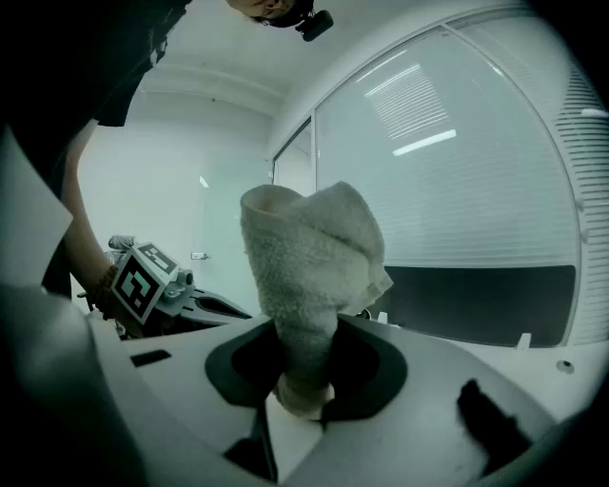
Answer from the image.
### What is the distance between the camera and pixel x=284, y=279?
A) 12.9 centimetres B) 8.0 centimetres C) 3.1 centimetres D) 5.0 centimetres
B

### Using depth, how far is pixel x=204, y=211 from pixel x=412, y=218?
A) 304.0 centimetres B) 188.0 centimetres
B

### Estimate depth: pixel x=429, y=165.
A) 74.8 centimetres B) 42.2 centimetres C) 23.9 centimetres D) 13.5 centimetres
B

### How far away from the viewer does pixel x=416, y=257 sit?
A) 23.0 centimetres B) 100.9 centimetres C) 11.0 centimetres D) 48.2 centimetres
D

